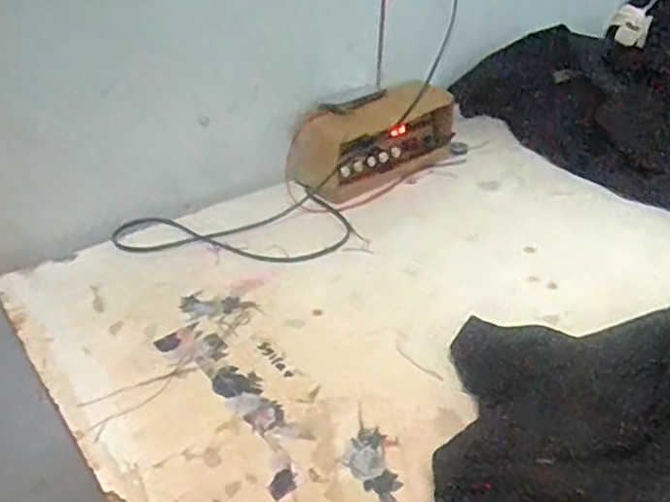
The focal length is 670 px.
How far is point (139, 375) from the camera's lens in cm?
51.9

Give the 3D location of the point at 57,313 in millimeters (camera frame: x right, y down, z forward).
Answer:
(-235, 53, 577)

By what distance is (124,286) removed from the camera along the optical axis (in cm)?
60.9

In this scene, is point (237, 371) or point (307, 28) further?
point (307, 28)

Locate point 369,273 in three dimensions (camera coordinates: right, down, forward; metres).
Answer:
(0.031, 0.021, 0.611)

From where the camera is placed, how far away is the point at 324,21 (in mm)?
757

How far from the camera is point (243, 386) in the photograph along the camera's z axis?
19.83 inches

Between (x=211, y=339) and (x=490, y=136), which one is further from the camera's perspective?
(x=490, y=136)

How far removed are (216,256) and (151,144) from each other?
4.85 inches

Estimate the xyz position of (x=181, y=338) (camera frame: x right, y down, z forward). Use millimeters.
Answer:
(-125, 71, 552)

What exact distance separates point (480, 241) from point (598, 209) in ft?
0.471

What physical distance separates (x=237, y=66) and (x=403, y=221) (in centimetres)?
23.2

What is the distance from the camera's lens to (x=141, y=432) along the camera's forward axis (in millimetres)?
472

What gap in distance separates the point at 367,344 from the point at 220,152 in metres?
0.313

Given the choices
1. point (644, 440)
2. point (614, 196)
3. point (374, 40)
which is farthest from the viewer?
point (374, 40)

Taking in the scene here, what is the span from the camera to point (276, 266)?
2.081 ft

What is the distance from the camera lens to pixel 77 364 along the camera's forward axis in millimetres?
528

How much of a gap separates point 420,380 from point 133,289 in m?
0.270

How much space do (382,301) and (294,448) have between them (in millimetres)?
165

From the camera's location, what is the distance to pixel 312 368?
0.519m

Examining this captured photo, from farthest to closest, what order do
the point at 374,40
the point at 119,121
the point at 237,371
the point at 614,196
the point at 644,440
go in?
the point at 374,40
the point at 614,196
the point at 119,121
the point at 237,371
the point at 644,440

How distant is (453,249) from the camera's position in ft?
2.099
